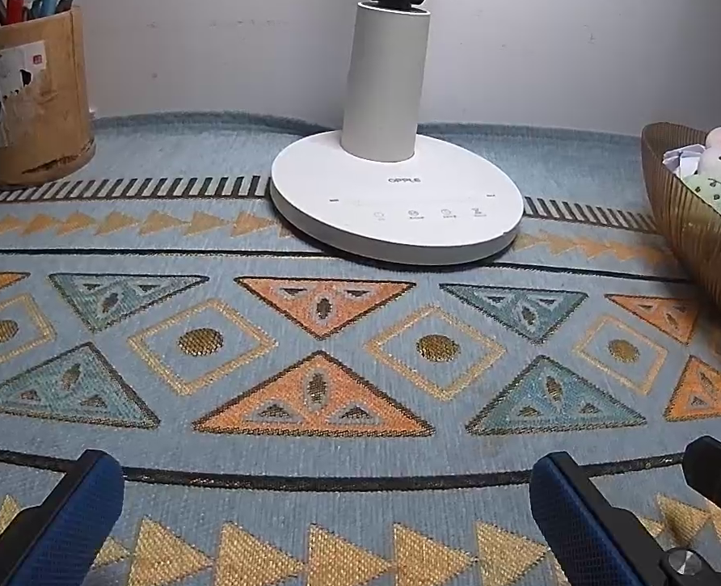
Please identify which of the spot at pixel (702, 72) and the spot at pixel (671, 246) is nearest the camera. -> the spot at pixel (671, 246)
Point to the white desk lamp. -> (397, 200)
